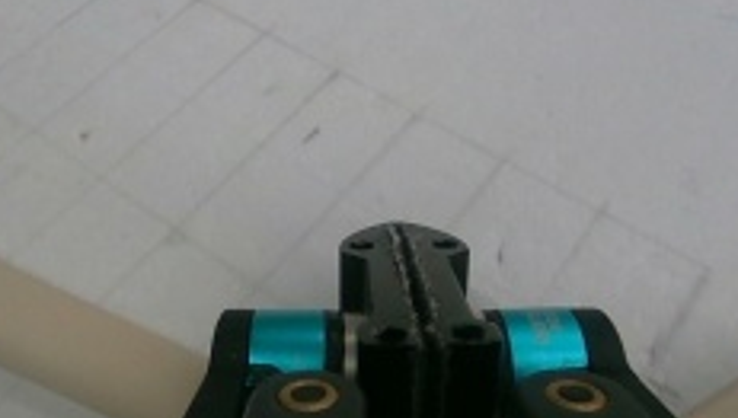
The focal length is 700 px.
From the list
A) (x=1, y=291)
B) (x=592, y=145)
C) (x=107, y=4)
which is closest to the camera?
(x=1, y=291)

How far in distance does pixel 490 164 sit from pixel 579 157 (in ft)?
0.055

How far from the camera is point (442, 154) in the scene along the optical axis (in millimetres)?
132

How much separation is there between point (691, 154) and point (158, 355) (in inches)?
4.01

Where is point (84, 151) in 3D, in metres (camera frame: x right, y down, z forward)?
(-0.055, -0.011, 0.131)

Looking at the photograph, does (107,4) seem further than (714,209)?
Yes

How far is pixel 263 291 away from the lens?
0.115 meters

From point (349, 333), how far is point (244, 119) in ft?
0.226

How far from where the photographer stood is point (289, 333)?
0.262ft

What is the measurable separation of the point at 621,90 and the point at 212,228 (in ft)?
0.277

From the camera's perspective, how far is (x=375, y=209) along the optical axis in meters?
0.125

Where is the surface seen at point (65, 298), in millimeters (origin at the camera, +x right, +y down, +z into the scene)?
(-51, 15, 113)

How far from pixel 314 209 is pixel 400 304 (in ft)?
0.159

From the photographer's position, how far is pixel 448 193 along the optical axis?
12.7 cm

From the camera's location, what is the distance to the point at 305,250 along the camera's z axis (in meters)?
0.120

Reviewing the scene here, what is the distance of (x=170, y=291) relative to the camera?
0.115 m

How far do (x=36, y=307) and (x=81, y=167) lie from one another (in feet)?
0.110

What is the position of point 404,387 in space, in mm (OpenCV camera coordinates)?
(4, 19, 72)

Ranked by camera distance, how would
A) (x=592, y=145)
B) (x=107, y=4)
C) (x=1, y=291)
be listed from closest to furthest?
(x=1, y=291) < (x=592, y=145) < (x=107, y=4)

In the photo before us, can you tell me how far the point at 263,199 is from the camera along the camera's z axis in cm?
12.6

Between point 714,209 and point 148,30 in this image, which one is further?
point 148,30

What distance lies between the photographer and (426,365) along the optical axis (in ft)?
0.244

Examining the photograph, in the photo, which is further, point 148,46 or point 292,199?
point 148,46
